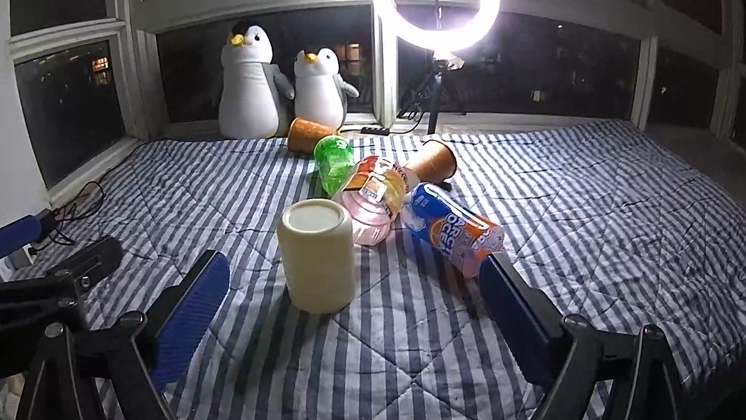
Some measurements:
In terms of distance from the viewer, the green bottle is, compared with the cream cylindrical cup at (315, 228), farther.
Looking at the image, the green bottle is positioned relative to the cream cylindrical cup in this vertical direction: up.
